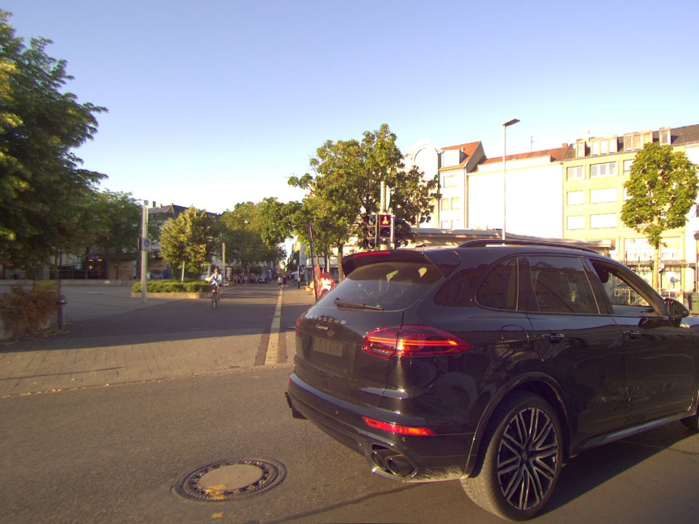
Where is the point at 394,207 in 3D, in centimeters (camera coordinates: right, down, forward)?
(226, -257, 2096)

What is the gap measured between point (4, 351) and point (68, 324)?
4.68 m

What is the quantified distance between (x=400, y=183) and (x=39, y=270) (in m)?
13.5

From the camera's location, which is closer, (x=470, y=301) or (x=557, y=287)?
(x=470, y=301)

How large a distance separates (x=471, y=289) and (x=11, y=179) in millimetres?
9838

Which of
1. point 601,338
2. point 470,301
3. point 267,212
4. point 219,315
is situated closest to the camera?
point 470,301

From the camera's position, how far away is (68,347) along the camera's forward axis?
30.9 feet

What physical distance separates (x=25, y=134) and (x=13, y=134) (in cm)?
33

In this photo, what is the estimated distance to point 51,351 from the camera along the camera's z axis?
29.5ft

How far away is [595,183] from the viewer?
5404 centimetres

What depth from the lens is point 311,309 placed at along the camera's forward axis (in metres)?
2.42

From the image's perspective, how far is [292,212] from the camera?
30628 mm

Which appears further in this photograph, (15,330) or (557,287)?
(15,330)

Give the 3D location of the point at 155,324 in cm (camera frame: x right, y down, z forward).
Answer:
(-589, 184, 1339)

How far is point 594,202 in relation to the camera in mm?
54029

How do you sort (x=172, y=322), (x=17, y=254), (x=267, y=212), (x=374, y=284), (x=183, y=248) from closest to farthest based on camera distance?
1. (x=374, y=284)
2. (x=17, y=254)
3. (x=172, y=322)
4. (x=267, y=212)
5. (x=183, y=248)

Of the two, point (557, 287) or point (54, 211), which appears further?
point (54, 211)

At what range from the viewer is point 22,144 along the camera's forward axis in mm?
9602

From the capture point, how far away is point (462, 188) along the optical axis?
210ft

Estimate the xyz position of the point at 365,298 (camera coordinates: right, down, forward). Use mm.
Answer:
(91, 200, 2410)

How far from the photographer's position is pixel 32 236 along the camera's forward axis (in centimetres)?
1088

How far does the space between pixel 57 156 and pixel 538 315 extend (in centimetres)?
1306

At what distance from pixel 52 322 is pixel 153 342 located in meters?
5.84
